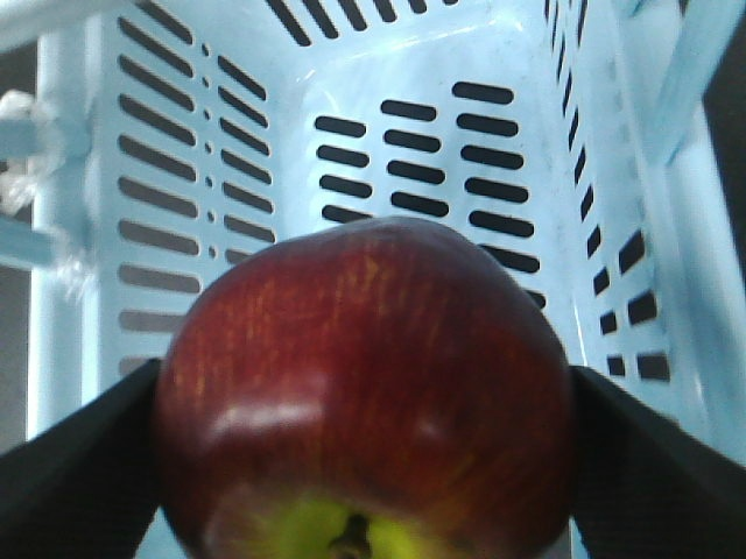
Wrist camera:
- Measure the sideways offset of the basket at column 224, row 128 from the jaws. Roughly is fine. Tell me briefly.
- Should be 3 inches to the left.
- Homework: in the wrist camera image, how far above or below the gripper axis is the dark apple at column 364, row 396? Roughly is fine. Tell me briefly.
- Target offset 1 inch up.
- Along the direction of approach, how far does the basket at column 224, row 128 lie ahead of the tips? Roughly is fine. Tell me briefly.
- Around 7 inches forward.
